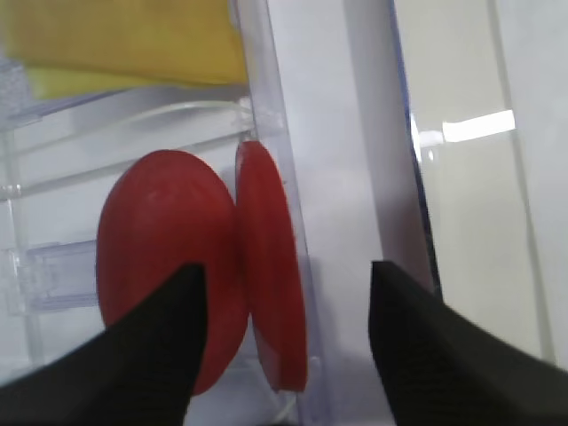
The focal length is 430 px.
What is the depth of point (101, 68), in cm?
14.4
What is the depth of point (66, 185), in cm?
24.5
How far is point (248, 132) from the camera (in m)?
0.201
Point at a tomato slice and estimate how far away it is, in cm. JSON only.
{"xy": [272, 284], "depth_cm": 12.1}
